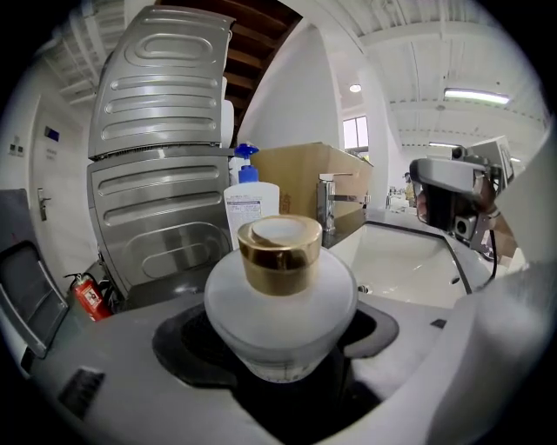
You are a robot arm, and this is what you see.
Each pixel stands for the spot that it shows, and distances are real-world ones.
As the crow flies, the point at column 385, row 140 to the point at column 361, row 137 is 201.4 in.
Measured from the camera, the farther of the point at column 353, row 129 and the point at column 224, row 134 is the point at column 353, row 129.
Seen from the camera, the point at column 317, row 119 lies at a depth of 35.0 in.
